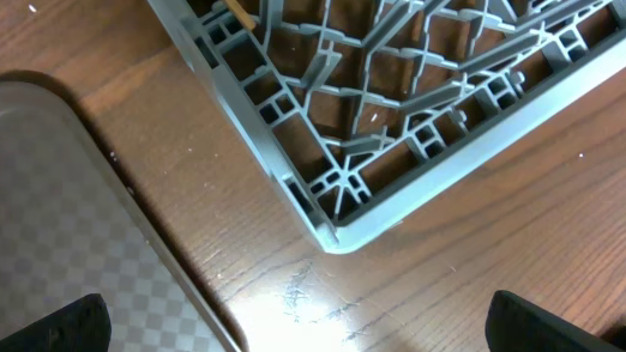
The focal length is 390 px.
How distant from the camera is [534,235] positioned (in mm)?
324

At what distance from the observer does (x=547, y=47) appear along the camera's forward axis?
0.318m

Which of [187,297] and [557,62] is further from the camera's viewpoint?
[557,62]

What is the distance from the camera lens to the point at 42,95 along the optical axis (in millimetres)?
269

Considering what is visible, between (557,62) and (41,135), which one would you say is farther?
(557,62)

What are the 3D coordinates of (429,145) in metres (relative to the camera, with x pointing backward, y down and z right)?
(-0.301, -0.023, 0.088)

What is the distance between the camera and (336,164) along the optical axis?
0.289 meters

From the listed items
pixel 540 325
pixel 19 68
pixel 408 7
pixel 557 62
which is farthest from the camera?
pixel 557 62

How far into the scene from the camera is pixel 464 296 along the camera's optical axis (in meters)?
0.317

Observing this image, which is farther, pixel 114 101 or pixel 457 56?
pixel 457 56

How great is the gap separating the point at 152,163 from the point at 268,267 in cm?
11.8

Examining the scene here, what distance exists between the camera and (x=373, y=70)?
303mm

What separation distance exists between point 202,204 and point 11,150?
143 millimetres

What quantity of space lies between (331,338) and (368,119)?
0.174 metres

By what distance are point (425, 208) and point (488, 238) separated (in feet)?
0.192

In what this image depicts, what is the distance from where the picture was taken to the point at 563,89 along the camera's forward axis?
29.4cm

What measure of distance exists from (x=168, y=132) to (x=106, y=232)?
8.8cm

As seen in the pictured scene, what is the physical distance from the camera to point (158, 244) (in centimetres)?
28.2

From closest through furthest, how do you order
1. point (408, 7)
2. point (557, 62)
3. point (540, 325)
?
1. point (540, 325)
2. point (408, 7)
3. point (557, 62)

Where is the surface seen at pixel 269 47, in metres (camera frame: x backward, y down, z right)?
(-0.288, -0.095, -0.033)

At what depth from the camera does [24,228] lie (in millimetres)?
271

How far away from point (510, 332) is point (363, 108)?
23.0 cm

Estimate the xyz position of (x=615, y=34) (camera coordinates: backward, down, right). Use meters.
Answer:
(-0.317, -0.110, 0.234)
